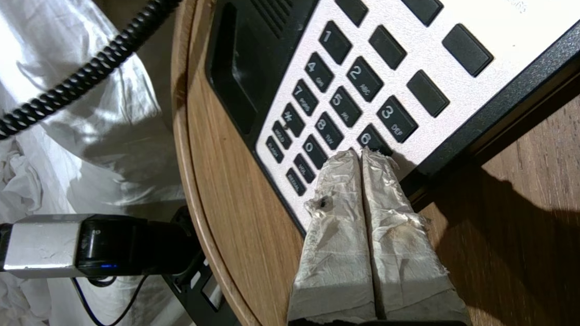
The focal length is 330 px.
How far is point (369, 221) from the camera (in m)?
0.086
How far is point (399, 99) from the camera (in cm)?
11.4
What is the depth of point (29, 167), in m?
1.073
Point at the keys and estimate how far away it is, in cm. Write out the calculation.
Pixel: (338, 104)
Edge pixels: (334, 93), (356, 121)
Apparent span = √((356 − 334)² + (121 − 93)²) = 36 px
Real span ≈ 1.5 cm
Distance = focal length × real span / apparent span = 330 × 1.5 / 36 = 13.8 cm
